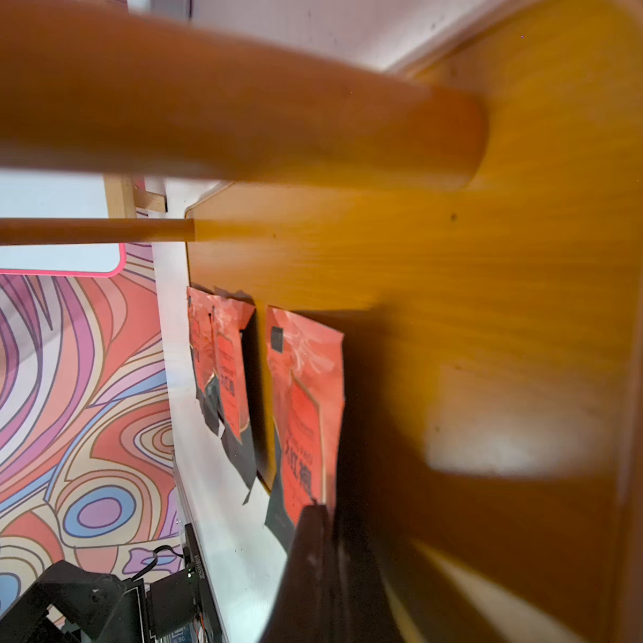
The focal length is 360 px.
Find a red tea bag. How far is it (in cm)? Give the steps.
Position in the image: (232, 313)
Edges: (233, 299), (235, 467)
Apparent size = √((235 − 233)² + (467 − 299)²) = 168 px
True size ≈ 9.1 cm
Distance = focal length × true size ÷ apparent size = 360 × 9.1 ÷ 168 = 19.5 cm
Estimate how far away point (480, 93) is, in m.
0.055
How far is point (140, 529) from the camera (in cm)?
76.2
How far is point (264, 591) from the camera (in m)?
0.235
